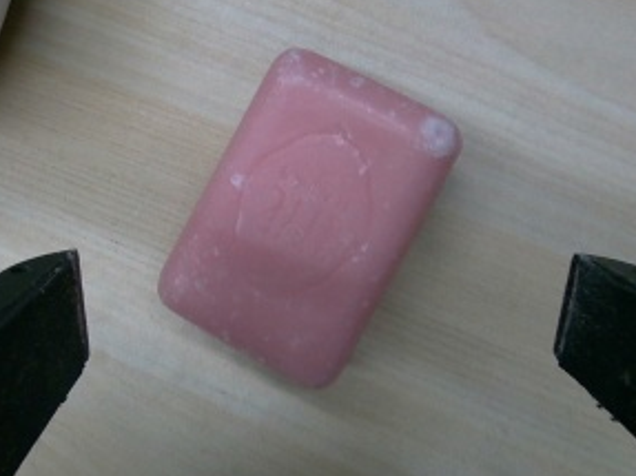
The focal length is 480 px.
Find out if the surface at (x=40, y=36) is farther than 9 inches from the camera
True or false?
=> False
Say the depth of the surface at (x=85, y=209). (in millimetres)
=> It's roughly 151 millimetres from the lens.
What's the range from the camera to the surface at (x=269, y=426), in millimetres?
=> About 147 millimetres from the camera.
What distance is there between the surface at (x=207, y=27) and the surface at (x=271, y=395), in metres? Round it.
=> Looks like 0.12 metres.
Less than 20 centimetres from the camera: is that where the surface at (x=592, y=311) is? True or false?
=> True
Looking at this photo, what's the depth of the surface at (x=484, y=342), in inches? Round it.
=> 6 inches.
